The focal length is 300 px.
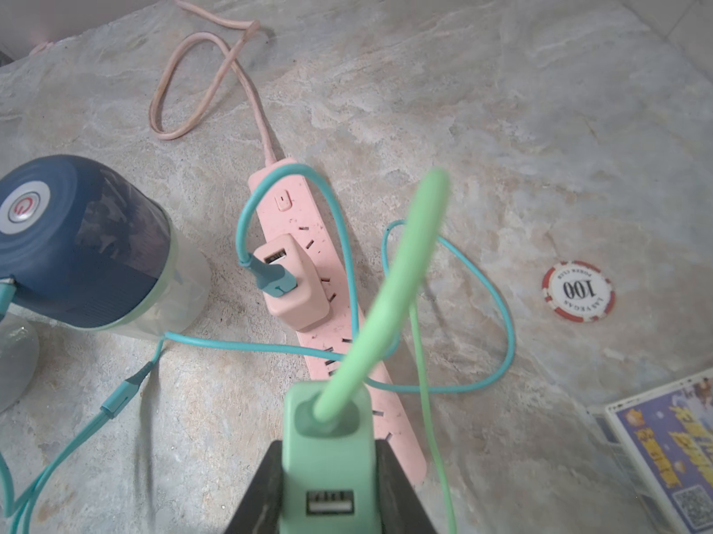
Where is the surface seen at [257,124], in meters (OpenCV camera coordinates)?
(-0.107, -0.140, 0.316)

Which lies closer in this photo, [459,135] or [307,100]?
[459,135]

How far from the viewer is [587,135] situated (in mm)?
274

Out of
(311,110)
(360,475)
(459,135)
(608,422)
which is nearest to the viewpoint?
(360,475)

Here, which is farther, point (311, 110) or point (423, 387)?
point (311, 110)

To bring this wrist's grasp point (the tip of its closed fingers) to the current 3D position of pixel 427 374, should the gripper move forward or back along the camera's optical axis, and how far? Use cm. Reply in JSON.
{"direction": "forward", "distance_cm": 11.5}

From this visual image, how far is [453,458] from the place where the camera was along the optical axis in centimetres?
18.6

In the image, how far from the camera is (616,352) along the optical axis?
8.04 inches

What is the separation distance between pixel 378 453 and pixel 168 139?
0.367m

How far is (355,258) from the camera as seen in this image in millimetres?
246

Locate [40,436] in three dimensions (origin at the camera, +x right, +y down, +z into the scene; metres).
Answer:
(-0.247, 0.124, 0.203)

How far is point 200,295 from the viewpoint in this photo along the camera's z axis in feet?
0.742

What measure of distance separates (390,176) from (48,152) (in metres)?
0.406

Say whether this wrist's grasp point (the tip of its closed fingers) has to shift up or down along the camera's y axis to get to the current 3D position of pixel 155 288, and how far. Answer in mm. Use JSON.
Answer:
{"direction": "up", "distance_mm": 43}

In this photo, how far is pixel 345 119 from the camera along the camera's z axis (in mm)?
307

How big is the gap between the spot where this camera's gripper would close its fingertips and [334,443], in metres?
0.028

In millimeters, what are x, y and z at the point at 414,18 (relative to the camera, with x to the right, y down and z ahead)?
(62, -258, 357)

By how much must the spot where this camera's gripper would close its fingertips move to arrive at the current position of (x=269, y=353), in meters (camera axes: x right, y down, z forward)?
(-0.058, 0.006, 0.127)

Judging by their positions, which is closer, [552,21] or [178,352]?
[178,352]

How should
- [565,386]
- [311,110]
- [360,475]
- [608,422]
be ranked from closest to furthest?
[360,475] → [608,422] → [565,386] → [311,110]

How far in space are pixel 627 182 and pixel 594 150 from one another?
0.034 meters

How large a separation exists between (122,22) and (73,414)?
50.7 cm

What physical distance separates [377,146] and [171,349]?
245 millimetres

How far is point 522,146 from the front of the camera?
27.5cm

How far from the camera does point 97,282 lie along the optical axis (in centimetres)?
14.8

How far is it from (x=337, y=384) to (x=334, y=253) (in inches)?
6.25

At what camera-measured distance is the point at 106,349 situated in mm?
228
